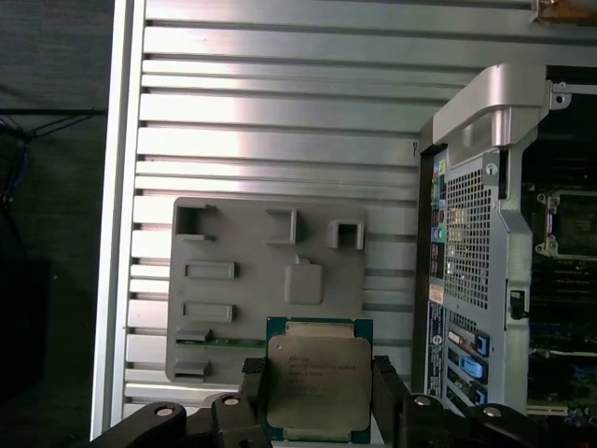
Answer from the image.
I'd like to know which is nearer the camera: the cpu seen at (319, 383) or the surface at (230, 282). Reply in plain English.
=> Should be the cpu seen at (319, 383).
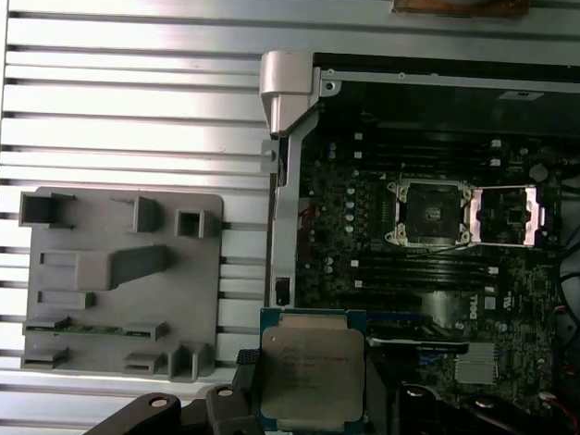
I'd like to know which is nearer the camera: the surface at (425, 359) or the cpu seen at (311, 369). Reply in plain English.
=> Should be the cpu seen at (311, 369).
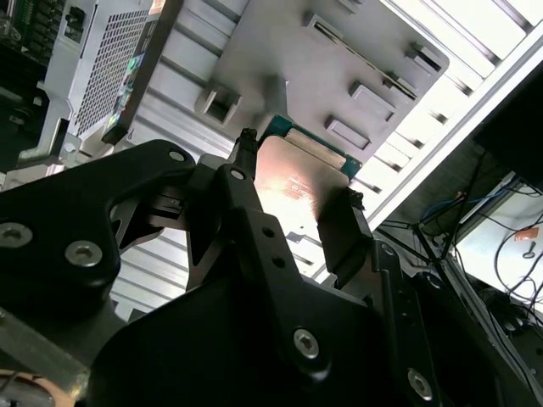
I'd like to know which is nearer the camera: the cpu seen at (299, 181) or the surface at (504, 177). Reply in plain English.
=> Should be the cpu seen at (299, 181).
